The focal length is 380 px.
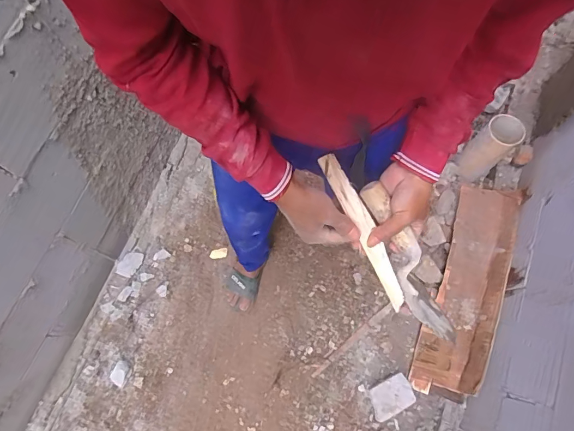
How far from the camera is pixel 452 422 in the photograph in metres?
1.188

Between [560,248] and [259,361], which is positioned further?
[259,361]

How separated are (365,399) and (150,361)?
721mm

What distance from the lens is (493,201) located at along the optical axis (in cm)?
137.3

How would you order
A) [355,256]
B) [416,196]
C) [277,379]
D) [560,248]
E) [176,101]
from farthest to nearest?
1. [355,256]
2. [277,379]
3. [560,248]
4. [416,196]
5. [176,101]

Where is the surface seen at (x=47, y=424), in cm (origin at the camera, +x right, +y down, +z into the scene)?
(-74.1, 64.7, 117.1)

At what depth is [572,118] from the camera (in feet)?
4.043

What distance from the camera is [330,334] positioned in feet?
4.256

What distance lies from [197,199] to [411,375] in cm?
97.6

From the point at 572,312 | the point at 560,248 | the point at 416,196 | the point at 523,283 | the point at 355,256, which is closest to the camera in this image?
the point at 416,196

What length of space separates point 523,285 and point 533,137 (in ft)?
2.024

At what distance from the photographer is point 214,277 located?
1350 millimetres

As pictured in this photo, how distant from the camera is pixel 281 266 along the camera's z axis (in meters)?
1.361

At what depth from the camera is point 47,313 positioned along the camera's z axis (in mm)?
1052

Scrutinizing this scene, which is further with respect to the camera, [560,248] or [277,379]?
[277,379]

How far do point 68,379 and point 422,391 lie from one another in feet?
3.752

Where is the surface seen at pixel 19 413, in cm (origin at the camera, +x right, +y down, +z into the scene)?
(-77.3, 57.4, 109.5)

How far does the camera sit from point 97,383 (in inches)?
48.79

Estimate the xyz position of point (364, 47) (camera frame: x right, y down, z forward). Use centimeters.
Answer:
(6.3, -13.6, 31.3)

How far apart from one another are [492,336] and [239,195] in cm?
94.0

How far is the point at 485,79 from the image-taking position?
441 mm

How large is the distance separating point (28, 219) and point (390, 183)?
80.2cm

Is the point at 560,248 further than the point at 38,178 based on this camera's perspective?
Yes
